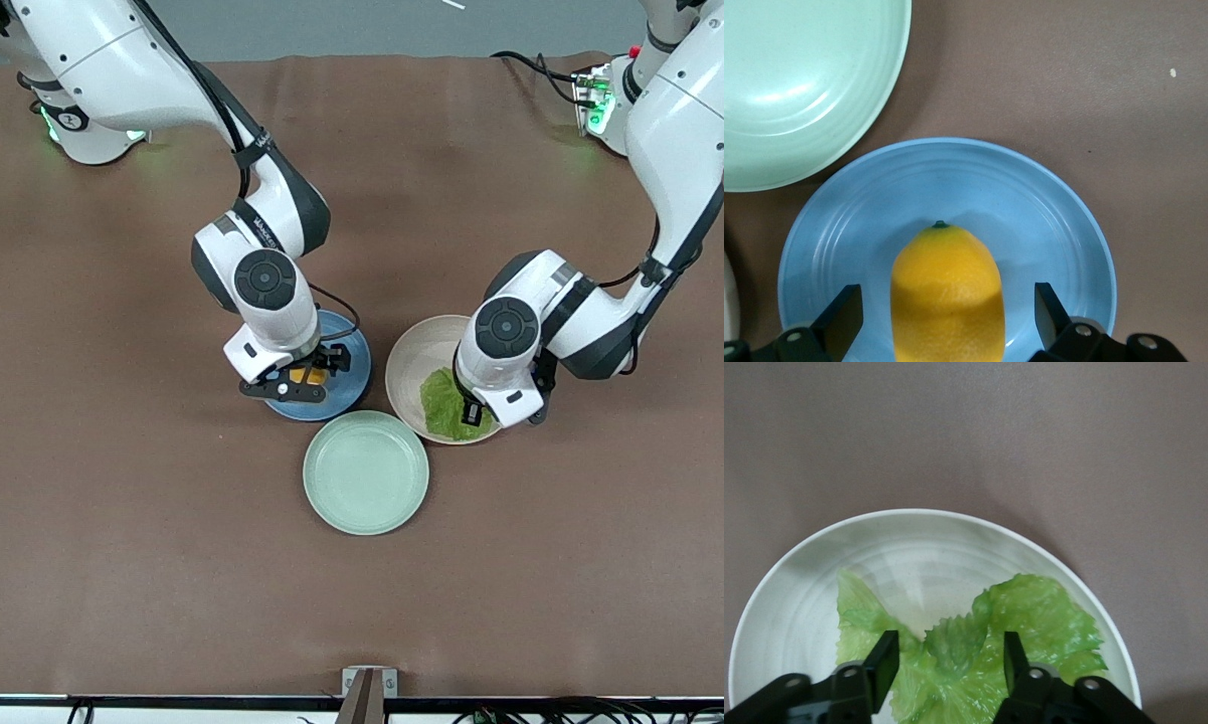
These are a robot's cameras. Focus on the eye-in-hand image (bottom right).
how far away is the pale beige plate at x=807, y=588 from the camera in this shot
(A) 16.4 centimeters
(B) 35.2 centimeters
(A) 16.4 centimeters
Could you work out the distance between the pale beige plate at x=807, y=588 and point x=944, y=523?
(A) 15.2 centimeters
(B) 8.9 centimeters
(B) 8.9 centimeters
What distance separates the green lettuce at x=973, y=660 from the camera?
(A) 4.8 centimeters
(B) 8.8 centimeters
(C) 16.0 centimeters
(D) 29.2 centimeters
(C) 16.0 centimeters
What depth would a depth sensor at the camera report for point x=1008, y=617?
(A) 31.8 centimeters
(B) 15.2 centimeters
(B) 15.2 centimeters
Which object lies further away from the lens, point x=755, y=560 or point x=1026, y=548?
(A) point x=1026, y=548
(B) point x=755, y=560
(B) point x=755, y=560
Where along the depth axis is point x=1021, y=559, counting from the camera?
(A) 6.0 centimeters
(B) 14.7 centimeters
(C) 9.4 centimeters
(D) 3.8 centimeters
(B) 14.7 centimeters
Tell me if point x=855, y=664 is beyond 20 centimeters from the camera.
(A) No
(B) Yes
(A) No
